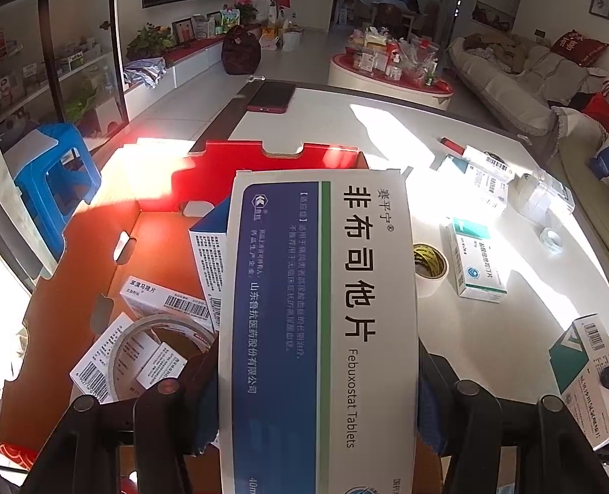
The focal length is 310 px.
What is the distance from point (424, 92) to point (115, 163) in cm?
156.9

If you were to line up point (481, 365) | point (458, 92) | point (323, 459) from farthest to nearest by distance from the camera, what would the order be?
point (458, 92)
point (481, 365)
point (323, 459)

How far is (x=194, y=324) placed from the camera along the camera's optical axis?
0.640 feet

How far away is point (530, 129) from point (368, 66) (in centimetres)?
111.9

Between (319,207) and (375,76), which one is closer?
(319,207)

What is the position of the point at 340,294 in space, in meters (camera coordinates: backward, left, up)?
(-0.095, -0.011, -0.015)

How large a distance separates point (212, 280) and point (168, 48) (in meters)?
2.334

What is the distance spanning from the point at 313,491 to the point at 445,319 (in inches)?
9.33

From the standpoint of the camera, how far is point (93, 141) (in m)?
1.250

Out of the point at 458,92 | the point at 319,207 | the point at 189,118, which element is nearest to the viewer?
the point at 319,207

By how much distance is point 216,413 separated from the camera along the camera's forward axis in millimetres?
81

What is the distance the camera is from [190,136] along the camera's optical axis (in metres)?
1.502

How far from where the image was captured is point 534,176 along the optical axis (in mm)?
381

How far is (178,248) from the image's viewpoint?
0.293 meters

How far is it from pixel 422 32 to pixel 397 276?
667.1 centimetres

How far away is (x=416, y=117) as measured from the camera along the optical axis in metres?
0.593

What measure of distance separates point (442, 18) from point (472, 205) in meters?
6.168

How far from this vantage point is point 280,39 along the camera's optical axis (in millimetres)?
2990

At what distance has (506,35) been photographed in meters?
2.458

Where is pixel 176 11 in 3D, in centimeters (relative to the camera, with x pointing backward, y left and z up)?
(-173.3, 105.1, 188.2)

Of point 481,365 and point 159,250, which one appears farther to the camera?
point 159,250

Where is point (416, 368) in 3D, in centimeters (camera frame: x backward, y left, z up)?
(-8.5, -3.5, -3.8)
